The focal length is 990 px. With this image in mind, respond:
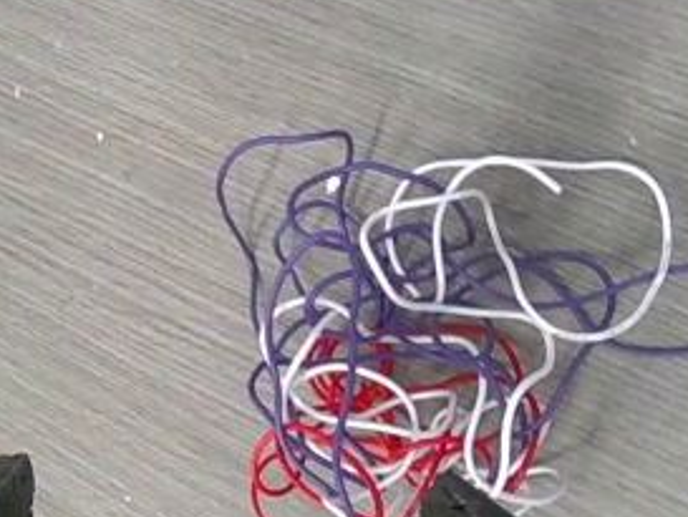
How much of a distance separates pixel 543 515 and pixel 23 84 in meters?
0.212

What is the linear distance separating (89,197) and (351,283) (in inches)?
3.68

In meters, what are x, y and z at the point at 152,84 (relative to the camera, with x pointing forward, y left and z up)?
(0.306, 0.059, 0.053)

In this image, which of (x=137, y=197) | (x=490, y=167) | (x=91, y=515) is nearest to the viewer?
(x=490, y=167)

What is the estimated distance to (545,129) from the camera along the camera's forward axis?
269 mm

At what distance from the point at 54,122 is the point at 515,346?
0.163 m

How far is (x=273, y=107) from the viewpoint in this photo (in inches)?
11.57

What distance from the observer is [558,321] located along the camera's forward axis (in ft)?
0.905

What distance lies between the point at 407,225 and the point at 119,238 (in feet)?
0.344

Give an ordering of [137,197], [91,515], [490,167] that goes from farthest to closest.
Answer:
[91,515], [137,197], [490,167]

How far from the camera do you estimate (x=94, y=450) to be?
13.29 inches

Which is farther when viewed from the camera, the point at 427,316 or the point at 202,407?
the point at 202,407

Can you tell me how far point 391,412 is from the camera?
280 mm

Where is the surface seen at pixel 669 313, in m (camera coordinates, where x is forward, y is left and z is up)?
(0.266, -0.084, -0.015)

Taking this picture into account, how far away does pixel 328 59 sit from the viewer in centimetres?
28.6

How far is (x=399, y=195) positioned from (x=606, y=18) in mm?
69

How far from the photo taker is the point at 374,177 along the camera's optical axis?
28.7cm

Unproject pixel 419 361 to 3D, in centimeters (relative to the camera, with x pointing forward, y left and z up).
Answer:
(28.7, -2.1, -3.0)

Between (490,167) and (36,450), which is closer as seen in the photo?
(490,167)

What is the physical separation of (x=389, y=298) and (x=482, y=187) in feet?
0.130

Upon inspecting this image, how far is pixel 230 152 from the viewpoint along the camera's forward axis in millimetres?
301

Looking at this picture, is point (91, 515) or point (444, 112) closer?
point (444, 112)

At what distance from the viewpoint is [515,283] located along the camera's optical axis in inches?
9.91
